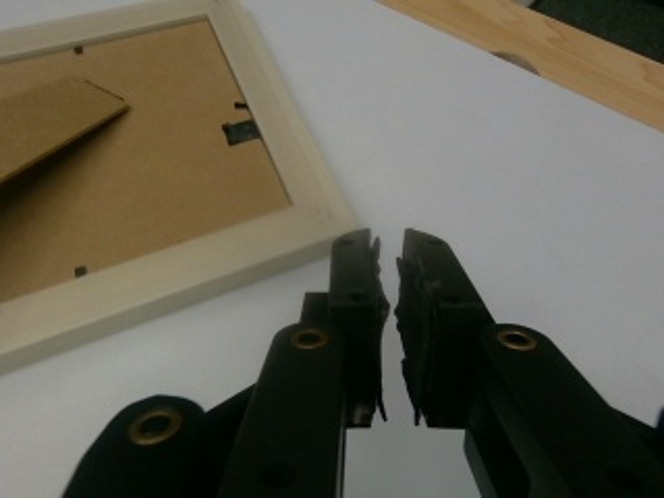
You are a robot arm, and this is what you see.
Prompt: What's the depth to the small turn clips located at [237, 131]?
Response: 9.4 in.

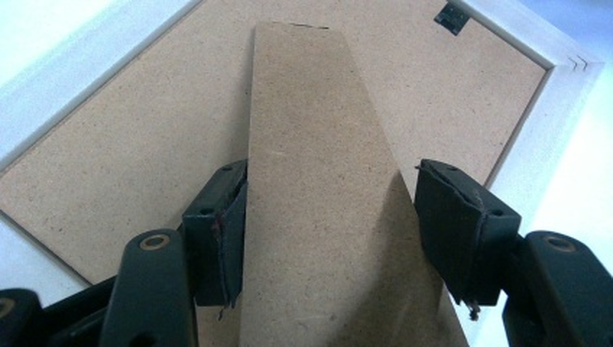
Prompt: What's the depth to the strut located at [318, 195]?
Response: 3.3 in.

